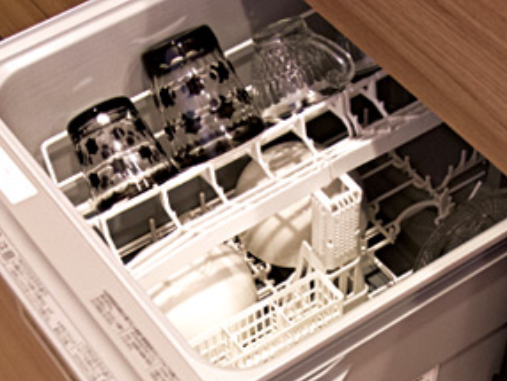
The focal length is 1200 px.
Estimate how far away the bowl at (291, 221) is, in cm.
116.0
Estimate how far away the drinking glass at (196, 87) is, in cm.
113.4
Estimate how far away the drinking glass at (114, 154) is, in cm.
110.4
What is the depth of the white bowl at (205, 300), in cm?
109.1
